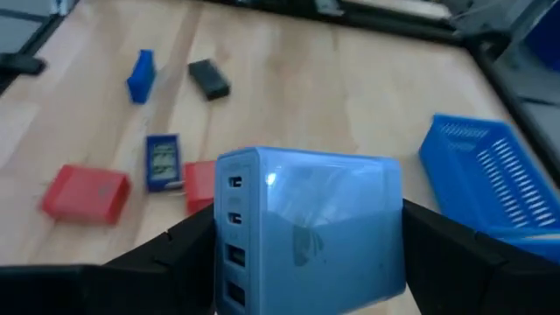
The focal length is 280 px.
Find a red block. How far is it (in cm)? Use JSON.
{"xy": [86, 196], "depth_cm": 24.4}
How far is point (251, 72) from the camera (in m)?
0.420
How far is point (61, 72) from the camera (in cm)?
35.2
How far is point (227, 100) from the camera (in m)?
0.378
